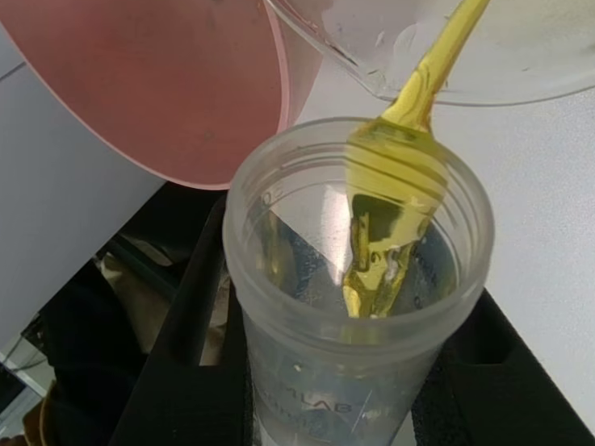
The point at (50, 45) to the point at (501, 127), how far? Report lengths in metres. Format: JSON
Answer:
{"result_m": 0.197}
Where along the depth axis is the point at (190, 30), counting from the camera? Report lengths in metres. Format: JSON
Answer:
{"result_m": 0.242}
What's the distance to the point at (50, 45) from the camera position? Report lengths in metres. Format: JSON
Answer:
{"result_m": 0.224}
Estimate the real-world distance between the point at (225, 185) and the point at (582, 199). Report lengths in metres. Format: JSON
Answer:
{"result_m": 0.148}
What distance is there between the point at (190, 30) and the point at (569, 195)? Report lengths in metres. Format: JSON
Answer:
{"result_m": 0.184}
